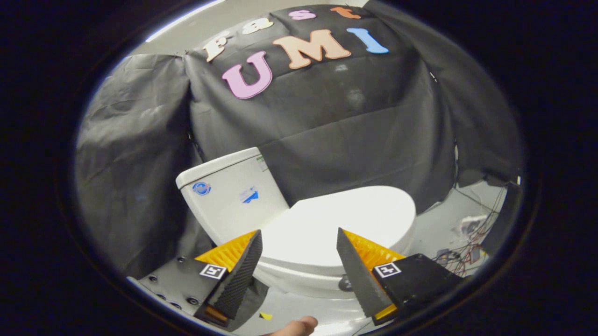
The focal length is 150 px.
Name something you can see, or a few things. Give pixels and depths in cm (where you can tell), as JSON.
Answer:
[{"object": "small yellow scrap", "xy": [265, 316]}, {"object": "white tank", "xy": [231, 199], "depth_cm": 43.3}]

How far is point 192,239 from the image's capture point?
1.545ft

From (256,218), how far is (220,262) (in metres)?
0.422

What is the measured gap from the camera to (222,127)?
2.544ft

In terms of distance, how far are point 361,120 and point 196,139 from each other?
3.164ft

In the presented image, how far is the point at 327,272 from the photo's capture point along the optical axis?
240 millimetres

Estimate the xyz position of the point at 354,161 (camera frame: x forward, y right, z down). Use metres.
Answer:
(0.732, 0.256, -0.071)

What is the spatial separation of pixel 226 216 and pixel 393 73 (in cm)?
107.2

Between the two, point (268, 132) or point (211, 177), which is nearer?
point (211, 177)

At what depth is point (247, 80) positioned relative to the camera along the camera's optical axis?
26.07 inches

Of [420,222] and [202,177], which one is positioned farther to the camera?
[420,222]

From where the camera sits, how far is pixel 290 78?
63.1 centimetres

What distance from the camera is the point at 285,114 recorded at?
0.714 m

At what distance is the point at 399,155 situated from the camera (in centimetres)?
68.2

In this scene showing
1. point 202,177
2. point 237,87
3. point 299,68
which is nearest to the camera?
point 202,177

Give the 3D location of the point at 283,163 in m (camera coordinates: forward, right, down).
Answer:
(0.786, -0.101, -0.065)

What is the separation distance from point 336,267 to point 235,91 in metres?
0.986

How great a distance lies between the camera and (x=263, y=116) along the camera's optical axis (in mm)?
732
